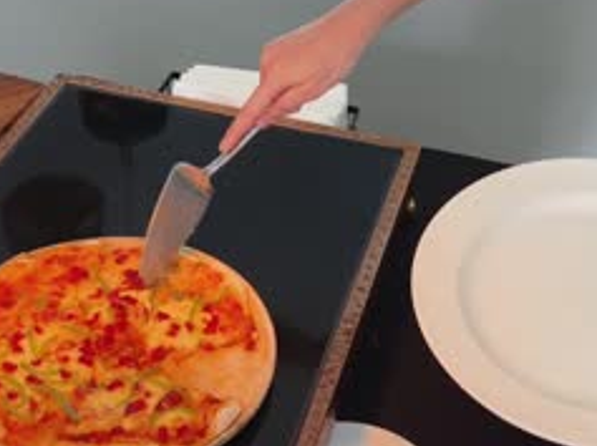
Measured along its longest side, the stack of white napkin near (245, 84) is about 0.20 meters.
